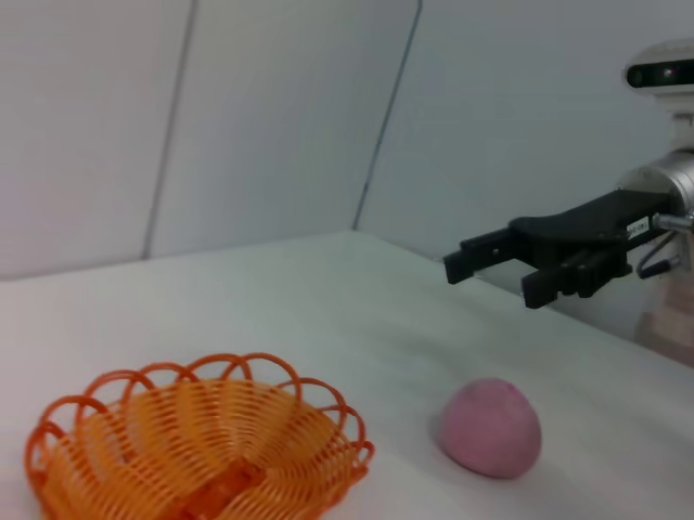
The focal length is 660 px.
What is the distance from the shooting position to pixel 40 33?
1.429ft

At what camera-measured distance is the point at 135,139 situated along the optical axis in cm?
53.7

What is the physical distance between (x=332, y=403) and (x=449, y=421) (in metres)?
0.078

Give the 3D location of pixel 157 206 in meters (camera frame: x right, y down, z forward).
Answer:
(-0.161, -0.050, 0.587)

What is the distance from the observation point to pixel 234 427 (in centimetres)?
35.8

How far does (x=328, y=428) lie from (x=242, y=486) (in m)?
0.056

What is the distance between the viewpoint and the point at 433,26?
2.827ft

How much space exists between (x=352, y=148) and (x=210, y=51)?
312 mm

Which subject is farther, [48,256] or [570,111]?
[570,111]

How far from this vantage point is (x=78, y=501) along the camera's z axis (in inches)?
10.59

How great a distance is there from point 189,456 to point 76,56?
0.971 feet

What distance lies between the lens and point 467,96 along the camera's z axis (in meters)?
0.857

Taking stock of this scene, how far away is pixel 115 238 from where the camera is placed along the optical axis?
21.99 inches

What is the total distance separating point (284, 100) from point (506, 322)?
338 millimetres

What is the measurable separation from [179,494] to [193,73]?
37.7cm

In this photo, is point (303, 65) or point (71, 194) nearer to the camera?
point (71, 194)

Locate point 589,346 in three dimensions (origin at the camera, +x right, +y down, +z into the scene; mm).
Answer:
(272, 91, 725)

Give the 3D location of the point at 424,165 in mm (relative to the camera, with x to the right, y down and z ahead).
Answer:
(115, -133, 896)

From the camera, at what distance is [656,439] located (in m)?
0.539

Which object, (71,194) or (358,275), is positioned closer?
(71,194)

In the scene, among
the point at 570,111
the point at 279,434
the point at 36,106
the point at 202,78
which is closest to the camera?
the point at 279,434

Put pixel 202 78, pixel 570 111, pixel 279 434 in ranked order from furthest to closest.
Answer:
pixel 570 111, pixel 202 78, pixel 279 434

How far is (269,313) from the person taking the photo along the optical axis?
55.7cm
